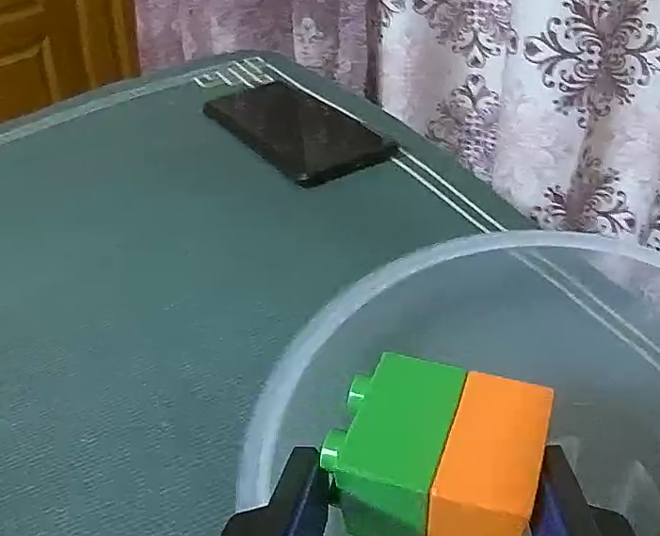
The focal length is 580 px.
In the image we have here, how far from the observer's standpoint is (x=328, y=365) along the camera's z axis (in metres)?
0.200

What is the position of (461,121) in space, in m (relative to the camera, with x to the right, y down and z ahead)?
(0.142, -0.164, 0.619)

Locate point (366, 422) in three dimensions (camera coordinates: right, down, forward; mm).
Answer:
(7, 30, 111)

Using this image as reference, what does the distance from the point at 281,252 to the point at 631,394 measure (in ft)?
0.607

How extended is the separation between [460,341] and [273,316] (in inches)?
3.40

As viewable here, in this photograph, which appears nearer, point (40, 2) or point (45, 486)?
point (45, 486)

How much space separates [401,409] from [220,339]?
0.157 metres

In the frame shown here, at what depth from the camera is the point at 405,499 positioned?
0.101m

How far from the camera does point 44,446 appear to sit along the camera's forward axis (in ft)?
0.697

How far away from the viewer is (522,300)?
0.245 metres

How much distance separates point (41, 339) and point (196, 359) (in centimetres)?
8.7

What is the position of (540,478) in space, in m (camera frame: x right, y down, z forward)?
(0.040, 0.040, 0.101)

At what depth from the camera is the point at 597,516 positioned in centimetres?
8.7

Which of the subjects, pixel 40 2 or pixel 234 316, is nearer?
pixel 234 316

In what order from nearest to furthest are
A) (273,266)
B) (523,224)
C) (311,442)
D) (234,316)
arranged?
(311,442) → (234,316) → (273,266) → (523,224)

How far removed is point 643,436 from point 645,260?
0.078 metres

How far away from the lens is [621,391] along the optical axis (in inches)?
8.56

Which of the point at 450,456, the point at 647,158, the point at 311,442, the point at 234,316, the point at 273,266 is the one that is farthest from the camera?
the point at 647,158

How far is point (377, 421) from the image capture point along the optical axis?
0.111m

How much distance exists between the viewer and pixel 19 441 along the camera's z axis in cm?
21.4

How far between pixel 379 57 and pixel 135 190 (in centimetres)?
31.5

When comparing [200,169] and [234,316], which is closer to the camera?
[234,316]

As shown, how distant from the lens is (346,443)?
0.354 feet
